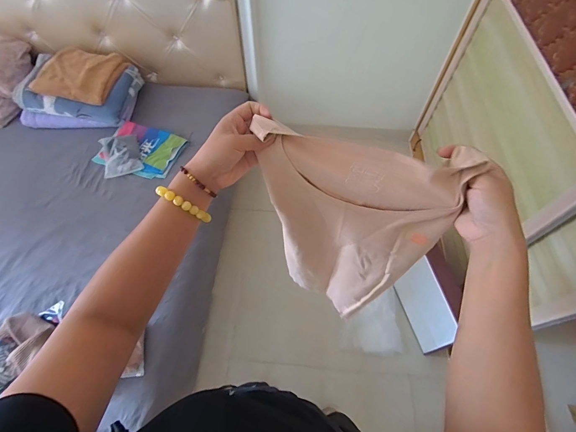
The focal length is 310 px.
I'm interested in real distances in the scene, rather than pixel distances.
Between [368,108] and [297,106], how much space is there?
1.439 ft

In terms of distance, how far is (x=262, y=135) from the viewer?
400 millimetres

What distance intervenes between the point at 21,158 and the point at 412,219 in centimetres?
181.2

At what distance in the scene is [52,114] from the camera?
148.4 cm

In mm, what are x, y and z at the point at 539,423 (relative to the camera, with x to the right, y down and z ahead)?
(246, 203, 299)

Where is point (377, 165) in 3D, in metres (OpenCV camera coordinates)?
(0.115, -0.064, 0.393)

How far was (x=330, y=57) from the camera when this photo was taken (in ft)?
5.523

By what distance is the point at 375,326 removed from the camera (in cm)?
144.7

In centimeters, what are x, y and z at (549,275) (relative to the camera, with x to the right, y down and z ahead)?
(77.5, 17.7, 90.7)

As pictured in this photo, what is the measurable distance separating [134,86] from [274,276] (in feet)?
3.964

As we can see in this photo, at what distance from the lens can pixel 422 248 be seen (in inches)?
18.11

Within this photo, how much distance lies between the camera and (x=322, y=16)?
1520mm

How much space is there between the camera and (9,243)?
4.120 ft

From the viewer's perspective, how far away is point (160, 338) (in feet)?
3.420

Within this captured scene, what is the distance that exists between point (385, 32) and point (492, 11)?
0.494 metres

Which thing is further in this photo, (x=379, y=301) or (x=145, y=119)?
(x=145, y=119)

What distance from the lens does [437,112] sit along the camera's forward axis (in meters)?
1.696

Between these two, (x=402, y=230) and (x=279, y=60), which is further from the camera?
(x=279, y=60)

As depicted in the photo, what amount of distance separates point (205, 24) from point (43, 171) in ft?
3.363

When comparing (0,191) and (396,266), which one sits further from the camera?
(0,191)

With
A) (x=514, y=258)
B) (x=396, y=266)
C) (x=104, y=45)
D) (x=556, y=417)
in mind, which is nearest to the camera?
(x=514, y=258)

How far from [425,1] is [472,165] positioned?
1.559m

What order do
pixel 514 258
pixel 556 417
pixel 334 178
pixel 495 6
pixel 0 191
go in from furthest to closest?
pixel 0 191, pixel 495 6, pixel 556 417, pixel 334 178, pixel 514 258
